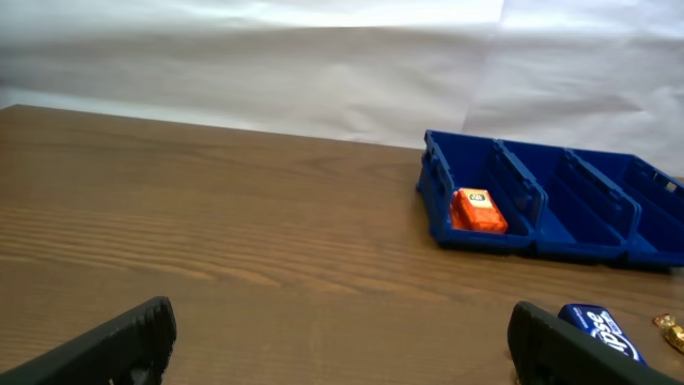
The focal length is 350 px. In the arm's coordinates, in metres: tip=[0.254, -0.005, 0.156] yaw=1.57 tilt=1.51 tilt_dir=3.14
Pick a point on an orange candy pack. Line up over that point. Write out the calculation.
Orange candy pack: pixel (476, 214)
Spot straight below the gripper: below the image
Error right in the image ≈ 0.150 m
Error up in the image ≈ 0.254 m
Image right, in the arm's axes = (cos(yaw), sin(yaw)) = (cos(1.57), sin(1.57)) = (0.001, 1.000)
Image up, in the arm's axes = (-sin(yaw), cos(yaw)) = (-1.000, 0.001)
Move = error right × image right + error up × image up = 0.150 × (0.001, 1.000) + 0.254 × (-1.000, 0.001) = (-0.254, 0.150) m
Goal = tip + move = (0.254, -0.005) + (-0.254, 0.150) = (0.000, 0.145) m
Distance to move = √((-0.254)² + 0.150²) = 0.295 m
Lined up already (within 0.02 m)? 0.295 ≥ 0.02, so no
